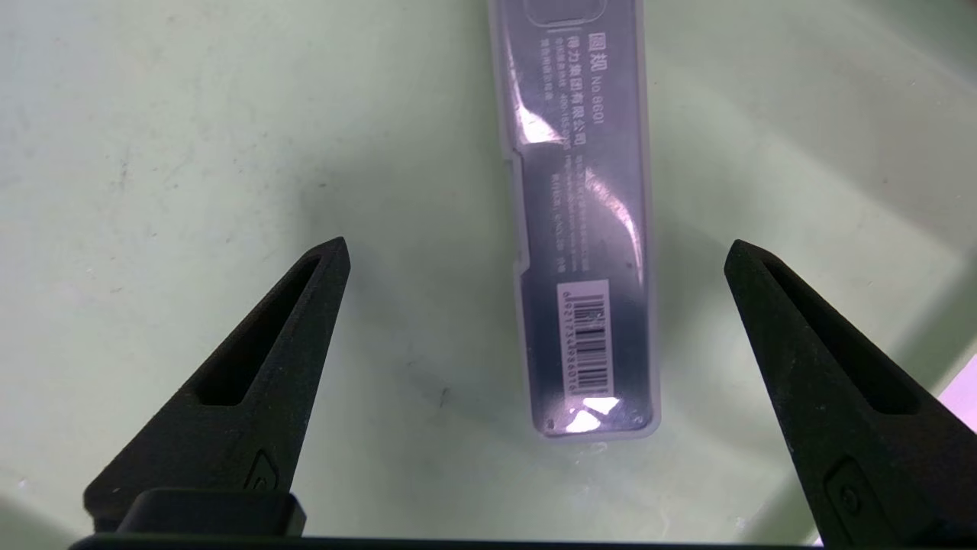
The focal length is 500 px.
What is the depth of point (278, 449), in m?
0.079
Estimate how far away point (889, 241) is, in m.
0.134
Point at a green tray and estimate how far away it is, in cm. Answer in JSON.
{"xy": [191, 151], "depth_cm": 13.8}
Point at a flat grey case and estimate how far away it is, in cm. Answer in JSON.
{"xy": [583, 191], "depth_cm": 12.1}
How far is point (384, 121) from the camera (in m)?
0.134
